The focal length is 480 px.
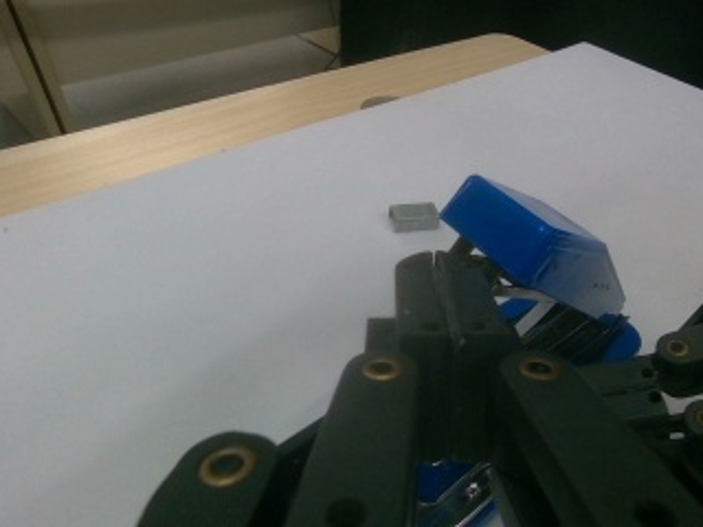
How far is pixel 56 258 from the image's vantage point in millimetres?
215

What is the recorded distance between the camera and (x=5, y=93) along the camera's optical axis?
1149mm

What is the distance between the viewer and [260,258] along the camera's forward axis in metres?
0.222

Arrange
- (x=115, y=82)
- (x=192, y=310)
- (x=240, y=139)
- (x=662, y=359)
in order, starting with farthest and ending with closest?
(x=115, y=82)
(x=240, y=139)
(x=192, y=310)
(x=662, y=359)

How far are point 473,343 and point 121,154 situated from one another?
30.6 centimetres

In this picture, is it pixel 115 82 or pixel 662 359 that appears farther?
pixel 115 82

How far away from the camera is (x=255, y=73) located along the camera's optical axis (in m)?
1.439

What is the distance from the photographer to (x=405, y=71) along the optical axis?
43.2 cm

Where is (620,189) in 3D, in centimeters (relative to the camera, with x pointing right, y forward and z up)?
(16.5, 27.9, 4.5)

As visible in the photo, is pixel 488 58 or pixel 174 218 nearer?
pixel 174 218

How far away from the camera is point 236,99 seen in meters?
0.373

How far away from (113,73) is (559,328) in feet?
4.626

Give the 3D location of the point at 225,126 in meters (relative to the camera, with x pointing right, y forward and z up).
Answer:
(-0.088, 0.344, 0.097)

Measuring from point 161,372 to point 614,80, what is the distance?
417 mm

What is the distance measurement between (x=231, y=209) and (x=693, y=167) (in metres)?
0.298

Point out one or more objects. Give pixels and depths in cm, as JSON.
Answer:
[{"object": "small grey staple block", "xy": [411, 216], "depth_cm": 23.8}]

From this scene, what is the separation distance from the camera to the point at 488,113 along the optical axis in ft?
1.108

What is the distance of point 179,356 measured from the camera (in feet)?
0.601
